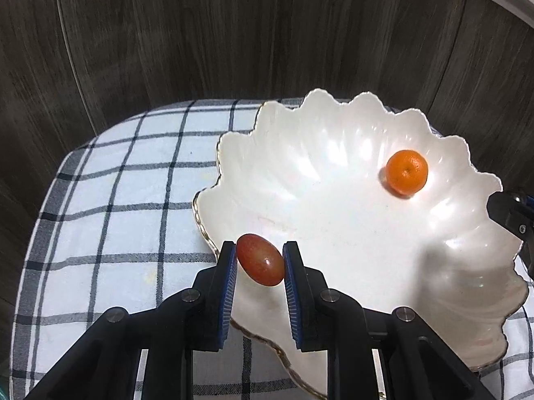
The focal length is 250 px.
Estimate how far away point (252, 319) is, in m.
0.114
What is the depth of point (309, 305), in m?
0.071
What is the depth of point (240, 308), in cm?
11.5
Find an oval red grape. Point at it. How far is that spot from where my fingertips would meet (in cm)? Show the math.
Where the fingertips would meet: pixel (258, 250), depth: about 13.1 cm
Oval red grape: pixel (260, 265), depth: about 10.7 cm
Forward = object depth - fingertip depth = 10.7 - 13.1 = -2.4 cm
Right of the fingertips: about 0.1 cm
Down from the fingertips: about 0.1 cm
Total distance = sqrt(forward^2 + right^2 + down^2) = sqrt((-2.4)^2 + 0.1^2 + 0.1^2) = 2.4 cm
